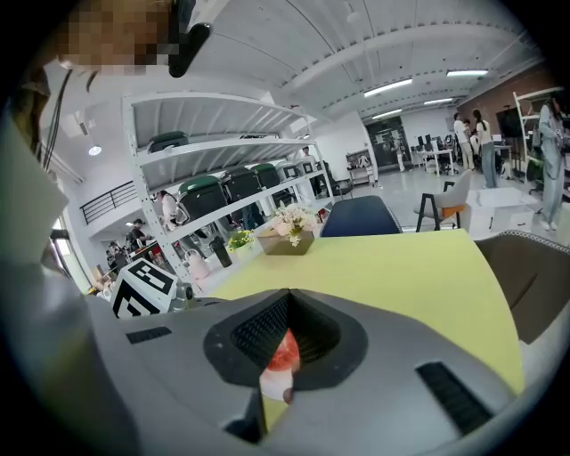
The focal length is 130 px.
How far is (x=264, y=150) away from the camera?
4.331 feet

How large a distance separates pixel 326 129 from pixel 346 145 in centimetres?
104.6

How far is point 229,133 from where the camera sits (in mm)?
1409

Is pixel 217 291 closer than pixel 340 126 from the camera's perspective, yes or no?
Yes

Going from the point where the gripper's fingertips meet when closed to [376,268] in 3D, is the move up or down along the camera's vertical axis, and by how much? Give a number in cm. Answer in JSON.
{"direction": "down", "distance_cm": 6.2}

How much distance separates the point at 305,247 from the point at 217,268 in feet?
2.41

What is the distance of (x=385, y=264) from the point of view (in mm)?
301

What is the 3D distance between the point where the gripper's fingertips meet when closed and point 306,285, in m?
0.28

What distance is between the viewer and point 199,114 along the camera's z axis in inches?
32.55

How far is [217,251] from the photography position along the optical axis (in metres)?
0.83

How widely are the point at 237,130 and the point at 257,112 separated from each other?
1.285 feet

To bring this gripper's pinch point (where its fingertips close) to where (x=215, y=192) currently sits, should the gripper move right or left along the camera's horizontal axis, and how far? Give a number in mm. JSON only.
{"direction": "left", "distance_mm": 474}

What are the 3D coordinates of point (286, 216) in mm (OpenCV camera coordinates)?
(-7, -25, 440)

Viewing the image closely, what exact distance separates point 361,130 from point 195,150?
217.02 inches

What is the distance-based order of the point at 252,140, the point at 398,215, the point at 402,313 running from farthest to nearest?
the point at 398,215, the point at 252,140, the point at 402,313

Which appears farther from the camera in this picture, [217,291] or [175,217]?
[175,217]

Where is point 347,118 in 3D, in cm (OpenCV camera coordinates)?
(221.0, -396.6, 401.0)

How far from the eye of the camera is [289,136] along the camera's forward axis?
6.657ft

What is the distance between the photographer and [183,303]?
0.13 m

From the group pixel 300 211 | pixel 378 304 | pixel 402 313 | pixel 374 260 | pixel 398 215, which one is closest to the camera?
pixel 402 313

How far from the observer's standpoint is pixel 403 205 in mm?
2229

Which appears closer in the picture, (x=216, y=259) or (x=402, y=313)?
(x=402, y=313)

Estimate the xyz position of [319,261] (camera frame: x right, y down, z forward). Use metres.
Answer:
(0.102, 0.122, 0.429)

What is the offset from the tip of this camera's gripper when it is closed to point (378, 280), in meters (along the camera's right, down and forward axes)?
(0.219, 0.079, 0.165)

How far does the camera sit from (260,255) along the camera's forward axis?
62.1cm

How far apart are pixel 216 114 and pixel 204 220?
1035 mm

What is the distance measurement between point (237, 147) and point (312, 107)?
369.8 centimetres
